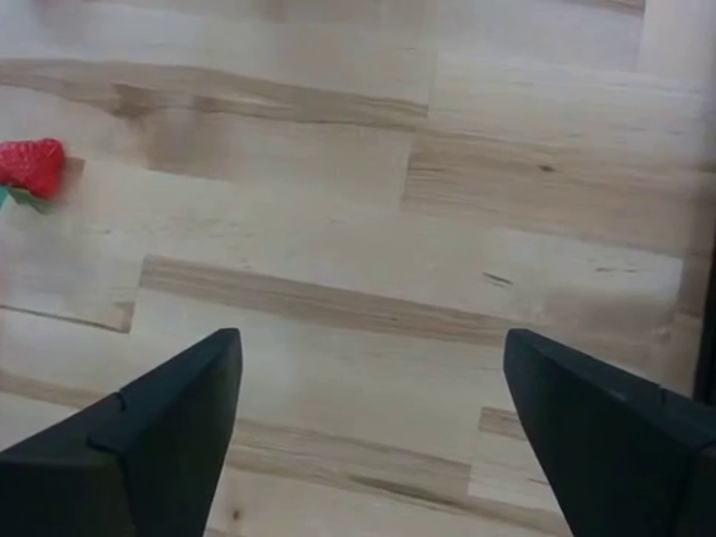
(1) Give the sideways, vertical and forward/back distances from the fingertips to the small strawberry at (x=23, y=163).
Solution: Estimate: 17.0 centimetres left, 1.9 centimetres up and 14.9 centimetres forward.
